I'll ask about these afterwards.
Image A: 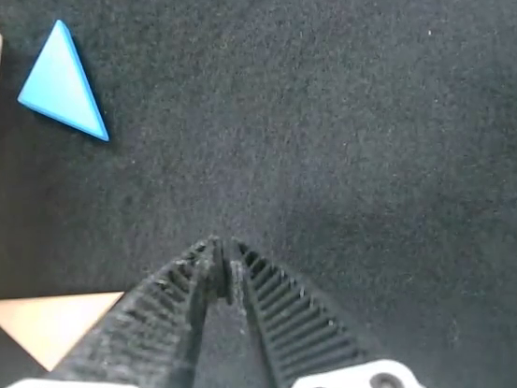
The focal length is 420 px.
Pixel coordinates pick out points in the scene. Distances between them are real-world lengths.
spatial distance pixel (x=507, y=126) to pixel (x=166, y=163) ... 135 millimeters
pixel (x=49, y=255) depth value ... 155 millimeters
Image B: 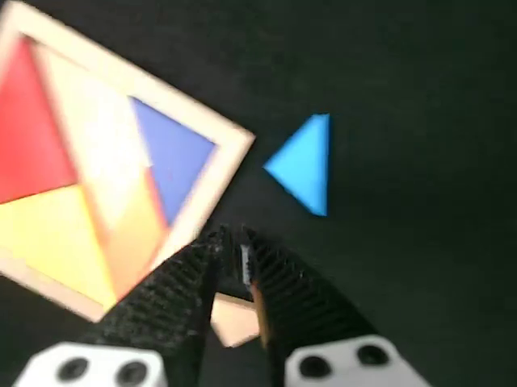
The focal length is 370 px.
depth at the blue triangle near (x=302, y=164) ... 172 millimeters
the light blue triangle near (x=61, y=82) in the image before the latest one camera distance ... 153 millimeters
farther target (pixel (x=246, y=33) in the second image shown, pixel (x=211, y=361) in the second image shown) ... Pixel (x=211, y=361) in the second image shown
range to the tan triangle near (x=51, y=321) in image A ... 150 millimeters
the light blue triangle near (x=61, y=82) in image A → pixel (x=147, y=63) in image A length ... 32 millimeters
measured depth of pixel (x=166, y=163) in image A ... 161 millimeters
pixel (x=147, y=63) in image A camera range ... 164 millimeters
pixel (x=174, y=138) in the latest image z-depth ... 172 millimeters
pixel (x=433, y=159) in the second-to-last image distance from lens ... 167 millimeters
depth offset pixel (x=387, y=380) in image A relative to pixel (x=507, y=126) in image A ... -91 millimeters
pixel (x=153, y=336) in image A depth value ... 89 millimeters
